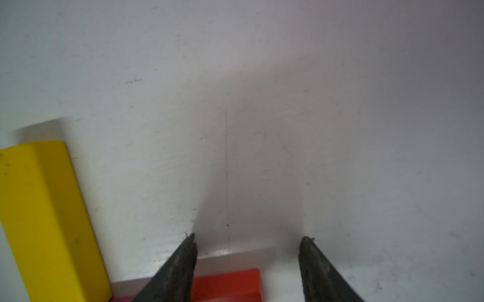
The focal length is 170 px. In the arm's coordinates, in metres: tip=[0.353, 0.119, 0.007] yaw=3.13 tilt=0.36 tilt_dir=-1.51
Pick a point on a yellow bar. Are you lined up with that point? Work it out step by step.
Yellow bar: pixel (44, 219)
Spot straight below the gripper: (250, 245)
Offset right in the image ≈ -0.100 m
Offset up in the image ≈ 0.021 m
Image right, in the arm's axes = (cos(yaw), sin(yaw)) = (cos(3.13), sin(3.13)) = (-1.000, 0.012)
Image up, in the arm's axes = (-sin(yaw), cos(yaw)) = (-0.012, -1.000)
Move = offset right × image right + offset up × image up = -0.100 × (-1.000, 0.012) + 0.021 × (-0.012, -1.000) = (0.100, -0.022) m
Target = tip + move = (0.353, 0.119) + (0.100, -0.022) = (0.453, 0.097) m
Length of the move = √(0.100² + (-0.022)²) = 0.102 m
Lined up (within 0.02 m)? 0.102 ≥ 0.02, so no
